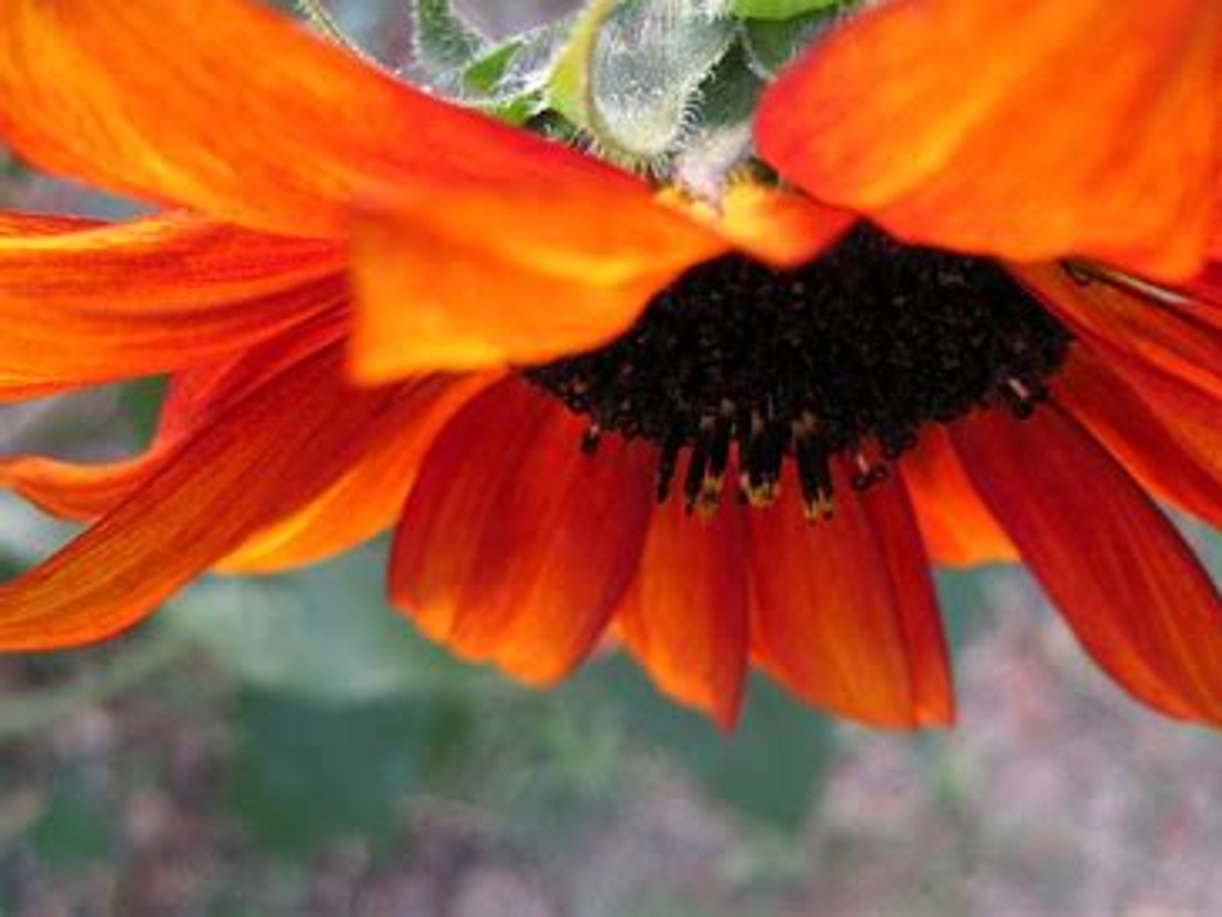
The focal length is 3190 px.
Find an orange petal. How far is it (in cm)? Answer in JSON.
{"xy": [1032, 95], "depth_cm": 19.0}
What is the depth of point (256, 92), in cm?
20.7
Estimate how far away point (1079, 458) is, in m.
0.289
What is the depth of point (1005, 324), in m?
0.273
